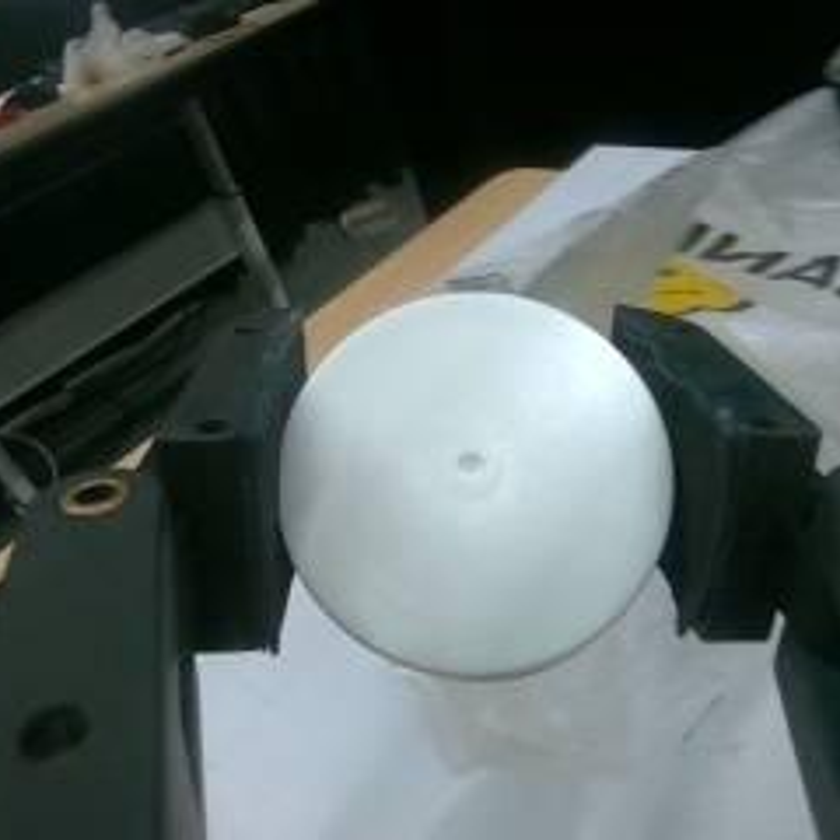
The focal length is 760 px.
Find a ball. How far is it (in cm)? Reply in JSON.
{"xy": [474, 481], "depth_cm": 8.6}
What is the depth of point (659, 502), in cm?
8.6
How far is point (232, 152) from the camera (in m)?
2.063
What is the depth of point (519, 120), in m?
1.452
